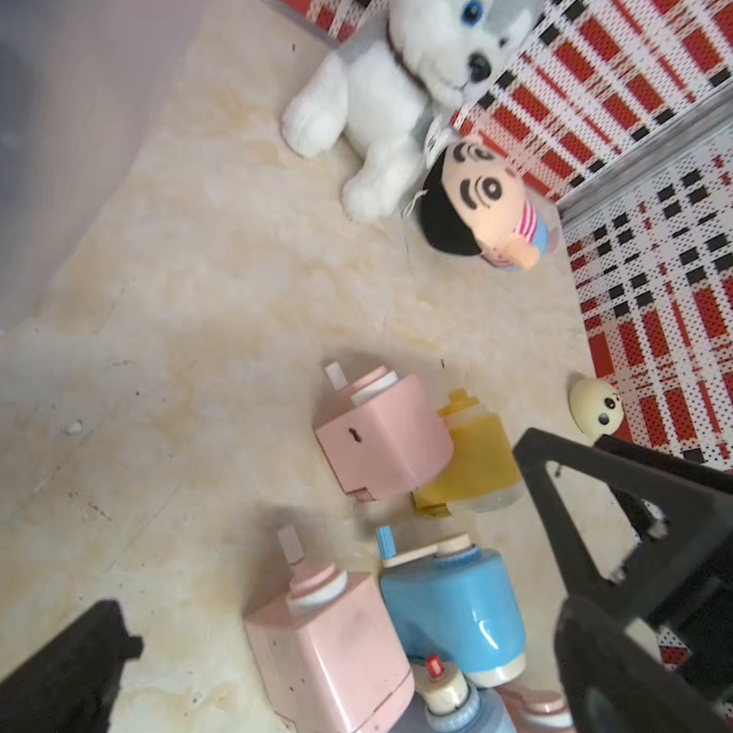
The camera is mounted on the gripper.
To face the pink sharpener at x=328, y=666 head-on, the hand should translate zero centimetres left and thirteen centimetres down.
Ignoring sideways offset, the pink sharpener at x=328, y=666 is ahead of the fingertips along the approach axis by seven centimetres.
